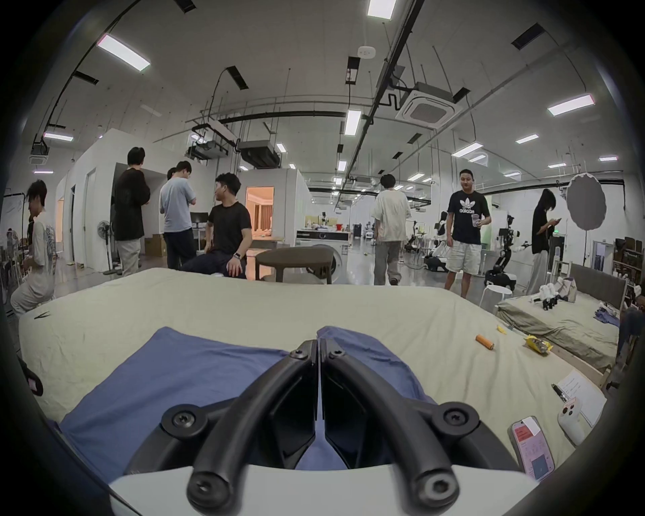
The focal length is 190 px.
**Question:** Depth reading at the point at (230, 272) in centimetres?
**Answer:** Approximately 131 cm.

**Question:** Which is farther away in this picture, the point at (409, 301) or the point at (325, 239)?
**Answer:** The point at (325, 239).

**Question:** Depth-wise, which is further back, the point at (315, 90) or the point at (436, 216)?
**Answer:** The point at (436, 216).

**Question:** does the point at (259, 155) sit further than 300 cm away from the lens
Answer yes or no.
**Answer:** Yes.

**Question:** Distance from camera to the point at (313, 207): does it exceed 500 cm? Answer yes or no.
**Answer:** Yes.

**Question:** Say how far the point at (436, 216) is from the point at (315, 90). Measure in centimetres.
**Answer:** Approximately 590 cm.

**Question:** Could you work out the distance between the point at (230, 272) and the point at (259, 155) in centimetres?
**Answer:** Approximately 549 cm.

